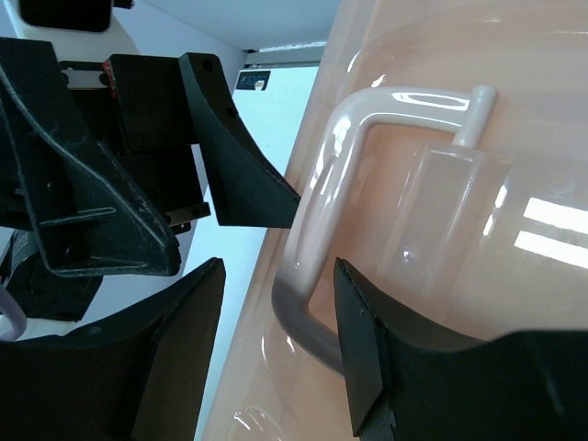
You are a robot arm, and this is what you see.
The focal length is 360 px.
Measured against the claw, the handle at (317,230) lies right.
